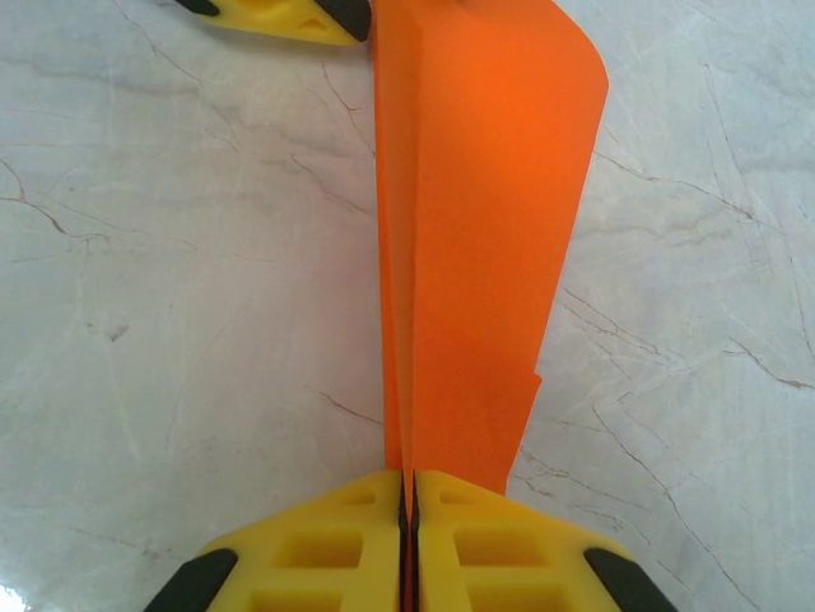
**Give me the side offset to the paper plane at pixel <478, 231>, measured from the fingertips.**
1.9 centimetres to the right.

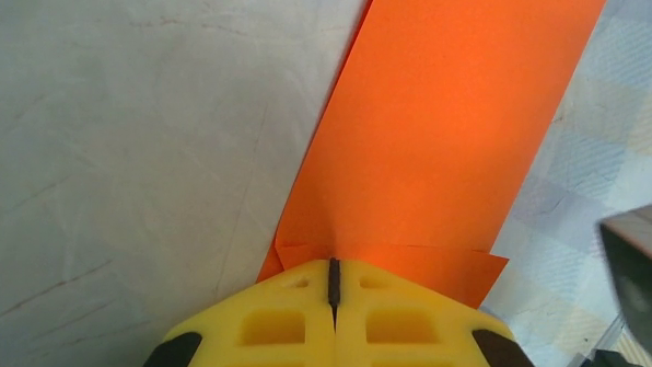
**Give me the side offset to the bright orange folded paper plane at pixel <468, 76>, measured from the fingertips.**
3.3 centimetres to the right.

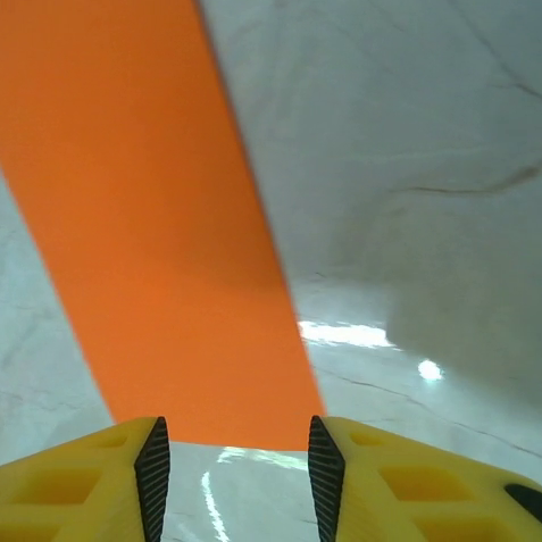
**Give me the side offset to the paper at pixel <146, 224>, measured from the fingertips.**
2.8 centimetres to the left.

